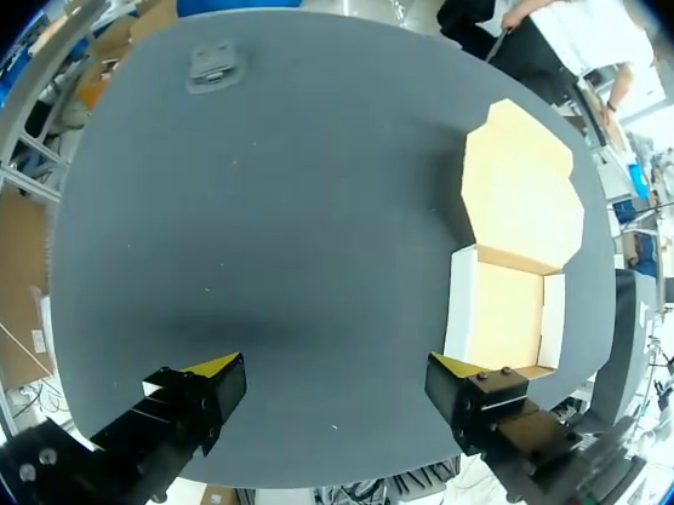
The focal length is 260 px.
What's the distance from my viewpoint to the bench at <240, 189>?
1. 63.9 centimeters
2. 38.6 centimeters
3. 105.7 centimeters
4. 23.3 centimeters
4.
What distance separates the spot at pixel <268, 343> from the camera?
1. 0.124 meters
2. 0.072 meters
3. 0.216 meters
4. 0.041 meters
3.
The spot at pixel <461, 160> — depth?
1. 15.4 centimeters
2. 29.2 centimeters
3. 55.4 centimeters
2.
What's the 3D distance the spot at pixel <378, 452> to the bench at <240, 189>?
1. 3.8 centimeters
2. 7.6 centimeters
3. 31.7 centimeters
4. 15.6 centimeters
3.
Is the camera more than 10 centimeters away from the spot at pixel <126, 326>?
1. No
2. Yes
2.
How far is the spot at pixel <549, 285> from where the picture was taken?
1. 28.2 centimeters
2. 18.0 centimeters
1.
